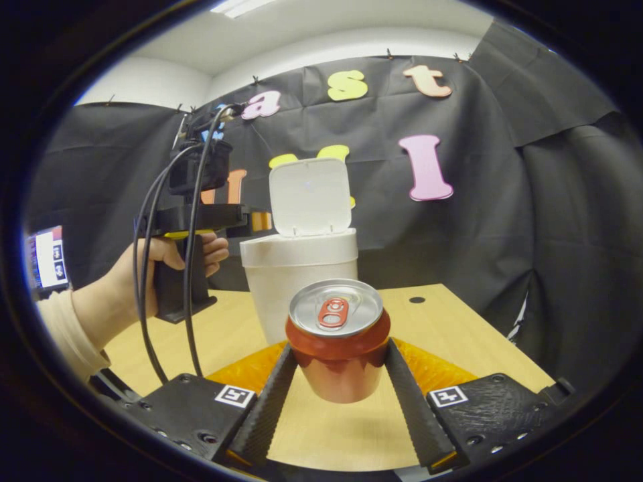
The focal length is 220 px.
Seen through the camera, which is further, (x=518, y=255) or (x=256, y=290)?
(x=518, y=255)

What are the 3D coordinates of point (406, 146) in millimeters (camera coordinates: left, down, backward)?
(-314, -420, -703)

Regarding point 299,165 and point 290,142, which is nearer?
point 299,165

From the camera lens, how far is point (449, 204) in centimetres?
67.8

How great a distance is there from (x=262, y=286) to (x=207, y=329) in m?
0.394

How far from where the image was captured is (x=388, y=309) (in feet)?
1.951

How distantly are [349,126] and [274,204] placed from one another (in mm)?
566

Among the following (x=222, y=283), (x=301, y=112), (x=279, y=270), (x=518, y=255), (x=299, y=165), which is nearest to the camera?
(x=279, y=270)

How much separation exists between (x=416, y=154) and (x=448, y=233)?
363 millimetres

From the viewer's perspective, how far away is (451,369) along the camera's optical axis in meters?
0.075

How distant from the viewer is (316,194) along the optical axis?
0.501 metres

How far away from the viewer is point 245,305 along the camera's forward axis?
746 millimetres

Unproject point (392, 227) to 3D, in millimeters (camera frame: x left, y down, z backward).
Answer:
(-260, -56, -761)

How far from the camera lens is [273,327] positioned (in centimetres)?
36.1

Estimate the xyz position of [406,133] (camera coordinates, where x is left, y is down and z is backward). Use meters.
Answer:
(-0.325, -0.496, -0.709)

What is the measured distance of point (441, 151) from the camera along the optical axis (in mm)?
650

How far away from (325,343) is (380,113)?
96.7 cm

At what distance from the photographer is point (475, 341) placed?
0.329 metres

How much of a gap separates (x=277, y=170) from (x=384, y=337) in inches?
19.45

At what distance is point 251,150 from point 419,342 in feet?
3.530

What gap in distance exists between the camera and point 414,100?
0.665 m

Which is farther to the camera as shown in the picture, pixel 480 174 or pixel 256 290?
pixel 480 174

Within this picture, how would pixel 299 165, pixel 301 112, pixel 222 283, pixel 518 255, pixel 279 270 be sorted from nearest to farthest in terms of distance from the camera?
pixel 279 270 < pixel 299 165 < pixel 518 255 < pixel 301 112 < pixel 222 283
